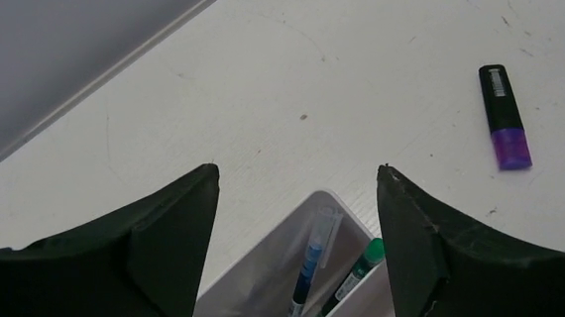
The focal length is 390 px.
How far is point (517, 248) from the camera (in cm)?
7.1
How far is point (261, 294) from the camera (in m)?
0.230
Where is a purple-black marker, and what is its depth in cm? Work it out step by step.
Position in the image: (506, 127)
Edge pixels: (489, 121), (519, 113)
Apparent size = sqrt((519 - 489)^2 + (121 - 113)^2) = 31 px
True size ≈ 2.6 cm
Depth = focal length * true size / apparent size = 390 * 2.6 / 31 = 32.7 cm
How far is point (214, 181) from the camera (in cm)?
14.5
